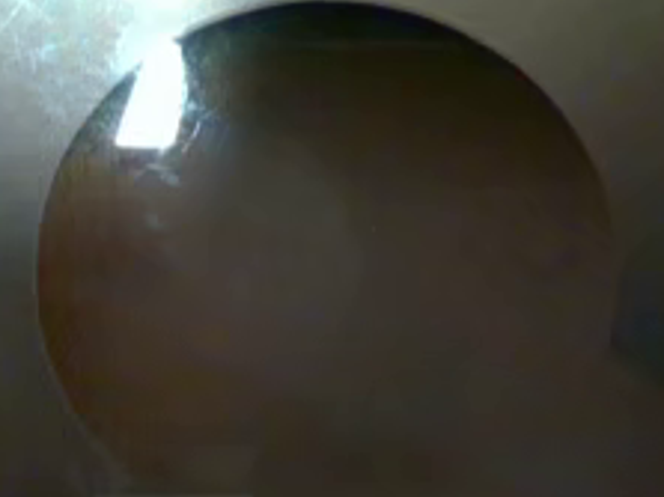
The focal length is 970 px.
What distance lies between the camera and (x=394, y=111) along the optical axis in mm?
79

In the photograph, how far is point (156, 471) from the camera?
8.8 centimetres

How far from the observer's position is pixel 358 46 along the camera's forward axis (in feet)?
0.255

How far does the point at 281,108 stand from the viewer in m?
0.079

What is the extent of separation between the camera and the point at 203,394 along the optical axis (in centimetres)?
8.6

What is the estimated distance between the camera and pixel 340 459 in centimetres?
8.7

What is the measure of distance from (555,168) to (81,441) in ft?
0.158

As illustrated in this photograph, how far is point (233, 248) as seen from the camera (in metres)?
0.083

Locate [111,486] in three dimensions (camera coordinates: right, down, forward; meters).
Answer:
(-0.020, 0.022, 0.088)

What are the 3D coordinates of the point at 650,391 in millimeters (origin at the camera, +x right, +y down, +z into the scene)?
(28, 13, 85)

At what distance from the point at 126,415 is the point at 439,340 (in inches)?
1.13

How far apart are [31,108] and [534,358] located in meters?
0.047

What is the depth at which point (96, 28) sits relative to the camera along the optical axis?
0.253 feet

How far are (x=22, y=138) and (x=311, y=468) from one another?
0.125 ft

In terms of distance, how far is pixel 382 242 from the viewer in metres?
0.082

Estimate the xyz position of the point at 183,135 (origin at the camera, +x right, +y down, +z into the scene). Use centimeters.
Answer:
(-1.2, -0.9, 8.0)

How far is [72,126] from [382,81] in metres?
0.026
